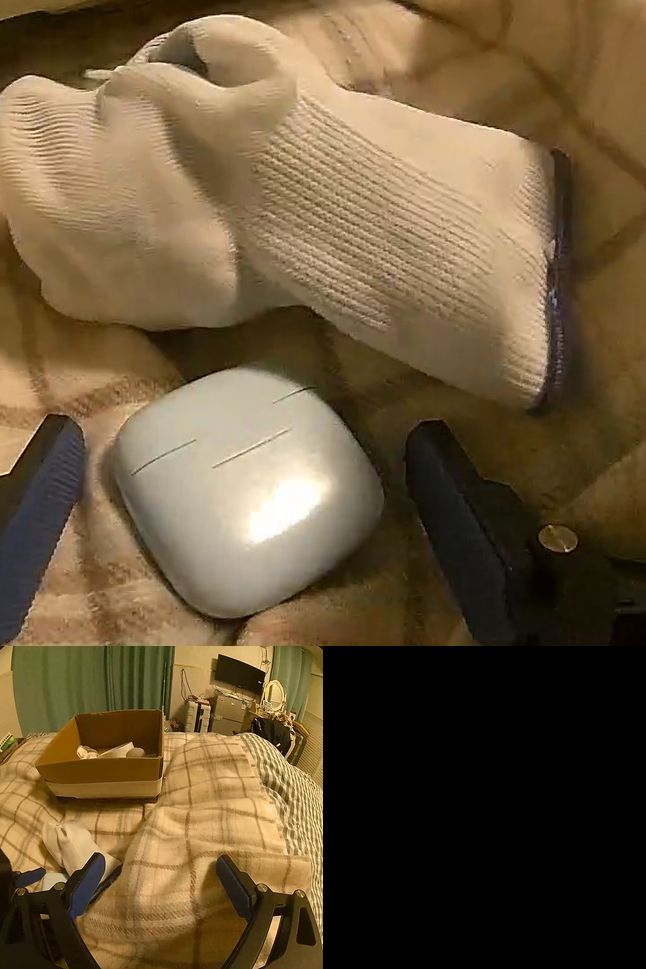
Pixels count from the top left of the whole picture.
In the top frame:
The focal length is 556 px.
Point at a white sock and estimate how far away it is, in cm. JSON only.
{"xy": [285, 218], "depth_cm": 10.2}
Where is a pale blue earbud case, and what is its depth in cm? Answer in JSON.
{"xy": [249, 494], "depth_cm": 9.5}
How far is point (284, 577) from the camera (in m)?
0.09
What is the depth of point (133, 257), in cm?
10.6
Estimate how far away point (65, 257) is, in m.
0.11
